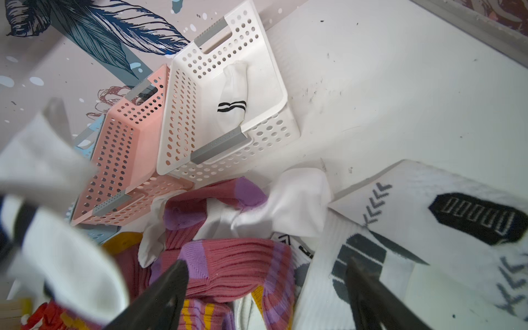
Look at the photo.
Q1. Sideways, where's the white basket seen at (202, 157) compared to the fingertips in millimetres? Just the number. Count right as positive.
A1. -84

Q2. Ignoring left-right and up-down, how far ahead of the fingers along the gripper's pointing direction is the white basket in millimetres? Just the number.
A2. 158

